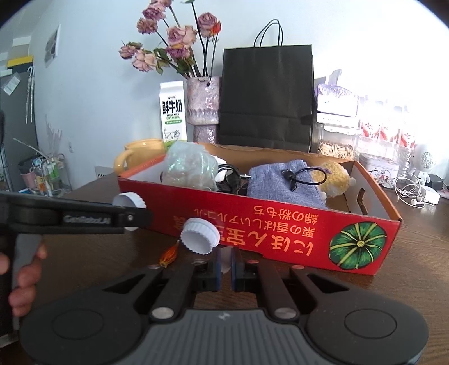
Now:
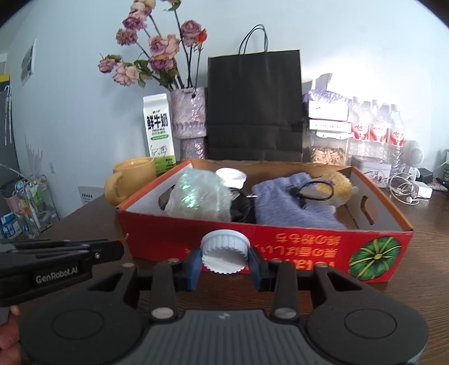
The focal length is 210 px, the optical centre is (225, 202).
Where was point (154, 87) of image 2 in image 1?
[171, 75]
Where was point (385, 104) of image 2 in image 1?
[398, 105]
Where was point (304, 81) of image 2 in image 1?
[317, 76]
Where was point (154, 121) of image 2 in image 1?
[169, 106]
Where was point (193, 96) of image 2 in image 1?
[207, 84]
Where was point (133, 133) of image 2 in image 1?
[151, 117]
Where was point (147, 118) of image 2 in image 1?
[162, 103]
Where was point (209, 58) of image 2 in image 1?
[225, 49]
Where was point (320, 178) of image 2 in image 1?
[316, 166]
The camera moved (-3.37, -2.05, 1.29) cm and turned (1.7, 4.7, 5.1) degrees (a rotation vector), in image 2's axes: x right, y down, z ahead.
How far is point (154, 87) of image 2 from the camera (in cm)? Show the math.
In image 1: (171, 75)
Lens distortion: too large to triangulate
Depth by eye ≈ 66.3 cm
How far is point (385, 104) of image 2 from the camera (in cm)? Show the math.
In image 1: (398, 105)
Lens distortion: too large to triangulate
Depth by eye ≈ 42.2 cm
